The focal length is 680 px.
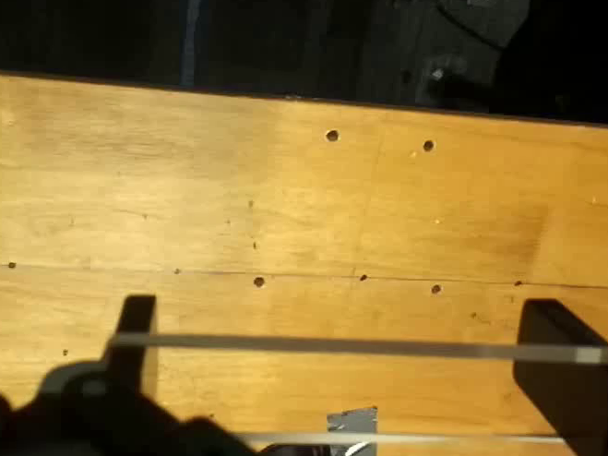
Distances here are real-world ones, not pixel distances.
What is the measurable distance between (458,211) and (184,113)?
253 millimetres

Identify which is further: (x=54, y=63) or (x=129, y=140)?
(x=54, y=63)

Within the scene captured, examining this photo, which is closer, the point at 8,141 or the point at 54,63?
the point at 8,141

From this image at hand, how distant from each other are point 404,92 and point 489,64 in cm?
19.3

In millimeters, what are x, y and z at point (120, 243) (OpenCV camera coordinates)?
(-146, 12, 525)

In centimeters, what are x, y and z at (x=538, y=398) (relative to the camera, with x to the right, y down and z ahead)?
(5.1, 3.8, 15.9)

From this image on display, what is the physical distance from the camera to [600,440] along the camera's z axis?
0.14m

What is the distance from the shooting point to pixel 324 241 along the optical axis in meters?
0.58

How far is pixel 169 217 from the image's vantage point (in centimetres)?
52.9

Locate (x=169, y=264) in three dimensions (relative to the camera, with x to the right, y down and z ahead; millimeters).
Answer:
(-110, 30, 544)

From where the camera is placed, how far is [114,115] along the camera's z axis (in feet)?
1.60

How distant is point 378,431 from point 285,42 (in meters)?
0.93

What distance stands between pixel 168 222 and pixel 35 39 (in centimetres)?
89.1

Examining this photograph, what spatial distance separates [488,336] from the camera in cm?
66.2

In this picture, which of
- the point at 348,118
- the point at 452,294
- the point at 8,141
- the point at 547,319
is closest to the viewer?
the point at 547,319

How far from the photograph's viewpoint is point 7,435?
9.9 centimetres

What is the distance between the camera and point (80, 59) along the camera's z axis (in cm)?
127.8

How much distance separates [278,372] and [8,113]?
31.2 cm

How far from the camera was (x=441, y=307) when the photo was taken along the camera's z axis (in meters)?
0.64

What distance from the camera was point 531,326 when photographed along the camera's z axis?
162mm

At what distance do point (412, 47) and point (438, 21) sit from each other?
0.07 meters

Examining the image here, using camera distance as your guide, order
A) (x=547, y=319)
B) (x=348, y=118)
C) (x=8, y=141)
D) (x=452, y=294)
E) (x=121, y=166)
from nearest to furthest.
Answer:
1. (x=547, y=319)
2. (x=8, y=141)
3. (x=121, y=166)
4. (x=348, y=118)
5. (x=452, y=294)
